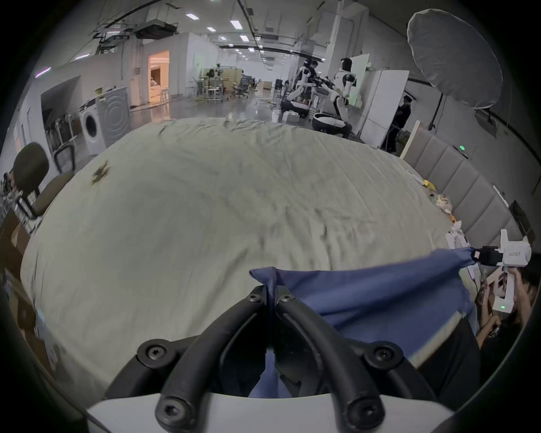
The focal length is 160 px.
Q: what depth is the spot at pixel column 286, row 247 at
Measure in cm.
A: 27.3 cm
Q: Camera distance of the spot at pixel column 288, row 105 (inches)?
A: 124.1 in
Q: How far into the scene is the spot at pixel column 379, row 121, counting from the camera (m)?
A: 2.213 m
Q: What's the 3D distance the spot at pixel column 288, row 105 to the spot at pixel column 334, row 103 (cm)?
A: 129.1 cm
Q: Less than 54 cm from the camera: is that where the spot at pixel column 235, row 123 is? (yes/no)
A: no
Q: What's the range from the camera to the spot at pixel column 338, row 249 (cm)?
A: 28.8 cm
